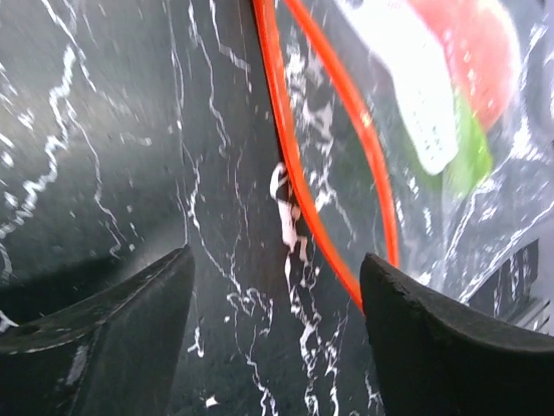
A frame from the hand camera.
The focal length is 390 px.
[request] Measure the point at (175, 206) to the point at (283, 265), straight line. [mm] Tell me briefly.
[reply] 78 mm
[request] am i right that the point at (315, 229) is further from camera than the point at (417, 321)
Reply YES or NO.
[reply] YES.
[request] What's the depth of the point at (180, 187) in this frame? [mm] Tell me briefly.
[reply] The depth is 183 mm.
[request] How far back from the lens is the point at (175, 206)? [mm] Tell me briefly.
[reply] The point at (175, 206) sits about 182 mm away.
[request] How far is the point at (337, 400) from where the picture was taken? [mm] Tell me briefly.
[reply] Looks like 274 mm.
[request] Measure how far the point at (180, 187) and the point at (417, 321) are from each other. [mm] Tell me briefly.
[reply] Just about 128 mm.
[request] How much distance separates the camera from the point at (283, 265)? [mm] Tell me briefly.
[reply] Somewhere near 231 mm.
